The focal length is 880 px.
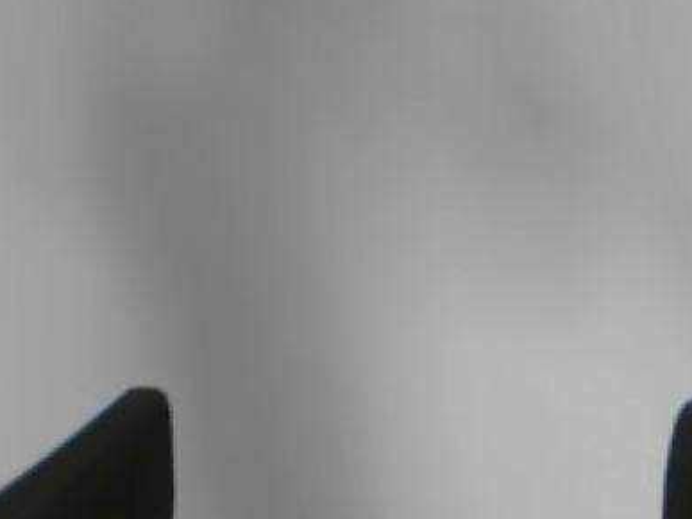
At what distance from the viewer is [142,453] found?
4.30 inches

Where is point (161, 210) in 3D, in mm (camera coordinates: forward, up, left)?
(232, 13, 48)

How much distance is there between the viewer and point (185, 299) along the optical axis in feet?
0.770

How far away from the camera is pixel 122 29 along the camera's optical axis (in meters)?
0.227

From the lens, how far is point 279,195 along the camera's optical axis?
226mm

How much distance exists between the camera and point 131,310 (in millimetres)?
238

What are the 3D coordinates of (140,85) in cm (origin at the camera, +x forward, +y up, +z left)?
(22.9, 4.5, 5.3)

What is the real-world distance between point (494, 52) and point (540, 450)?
101 mm

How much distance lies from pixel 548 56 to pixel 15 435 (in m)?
0.172

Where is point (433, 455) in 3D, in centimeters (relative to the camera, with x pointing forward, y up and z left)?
(22.9, -5.0, -2.3)

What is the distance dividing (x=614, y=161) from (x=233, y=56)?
9.9 centimetres

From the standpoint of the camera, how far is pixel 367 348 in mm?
228

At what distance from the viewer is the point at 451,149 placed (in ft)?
0.713

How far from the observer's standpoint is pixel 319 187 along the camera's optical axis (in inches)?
8.83

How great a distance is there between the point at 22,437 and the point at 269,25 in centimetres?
12.8

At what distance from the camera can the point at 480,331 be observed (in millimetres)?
222

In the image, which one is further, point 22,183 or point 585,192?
point 22,183

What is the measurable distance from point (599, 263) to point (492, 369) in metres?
0.038

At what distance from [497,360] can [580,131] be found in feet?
0.201
